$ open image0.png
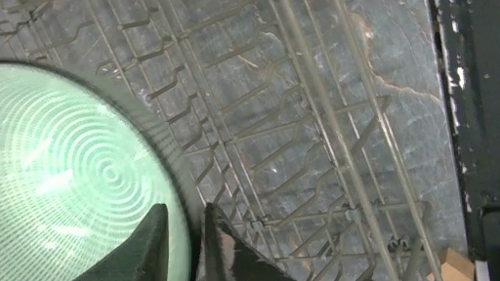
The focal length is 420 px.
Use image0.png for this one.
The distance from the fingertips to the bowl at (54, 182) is fifty-nine millimetres.
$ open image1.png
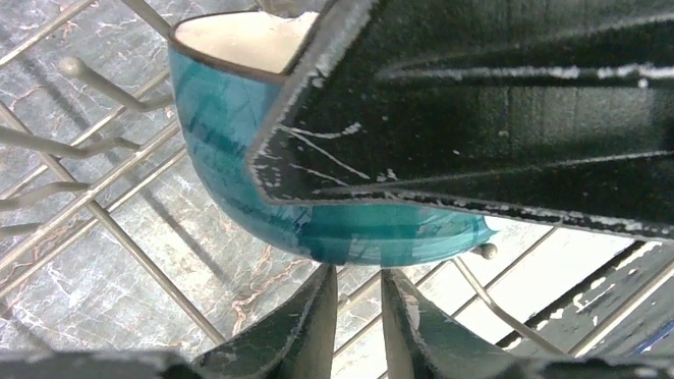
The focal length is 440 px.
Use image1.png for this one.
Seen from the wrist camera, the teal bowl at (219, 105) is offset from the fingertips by twenty-nine millimetres left.
